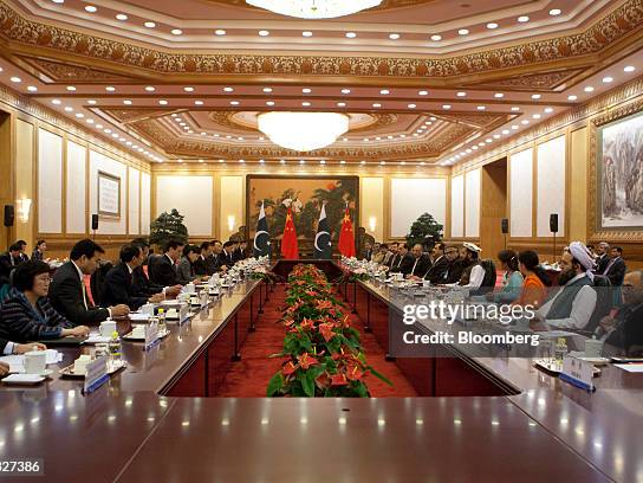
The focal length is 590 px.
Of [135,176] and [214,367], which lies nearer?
[214,367]

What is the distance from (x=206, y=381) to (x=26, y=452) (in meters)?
1.88

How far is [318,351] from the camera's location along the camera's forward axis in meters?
2.60

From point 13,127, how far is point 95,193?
4.04m

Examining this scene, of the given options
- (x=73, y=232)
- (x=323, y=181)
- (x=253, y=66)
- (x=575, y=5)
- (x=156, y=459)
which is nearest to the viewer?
(x=156, y=459)

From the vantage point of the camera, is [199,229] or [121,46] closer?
[121,46]

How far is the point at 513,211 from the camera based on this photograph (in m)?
14.0

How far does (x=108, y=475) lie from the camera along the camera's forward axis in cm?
129

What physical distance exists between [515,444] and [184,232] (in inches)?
649

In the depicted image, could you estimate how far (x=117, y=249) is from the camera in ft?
51.8

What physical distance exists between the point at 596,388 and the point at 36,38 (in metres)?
8.18

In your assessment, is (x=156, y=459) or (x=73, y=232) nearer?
(x=156, y=459)

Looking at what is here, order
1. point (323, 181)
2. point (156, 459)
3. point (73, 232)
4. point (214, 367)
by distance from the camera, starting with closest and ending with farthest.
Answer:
1. point (156, 459)
2. point (214, 367)
3. point (73, 232)
4. point (323, 181)

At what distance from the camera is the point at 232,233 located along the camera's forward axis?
19.1 meters

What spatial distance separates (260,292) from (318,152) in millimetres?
9726

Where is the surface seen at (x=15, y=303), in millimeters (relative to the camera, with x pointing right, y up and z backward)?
(-1553, -315, -3010)

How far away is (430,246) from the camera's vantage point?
16644 millimetres

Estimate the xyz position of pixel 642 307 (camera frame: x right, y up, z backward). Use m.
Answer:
(1.73, -0.35, -3.17)

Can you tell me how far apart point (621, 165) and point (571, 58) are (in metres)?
2.37

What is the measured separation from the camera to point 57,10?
7807 millimetres

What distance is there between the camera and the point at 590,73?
8.55 m

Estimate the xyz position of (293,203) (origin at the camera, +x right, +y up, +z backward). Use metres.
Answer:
(-0.90, 1.25, -19.22)

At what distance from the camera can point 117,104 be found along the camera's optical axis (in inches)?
436
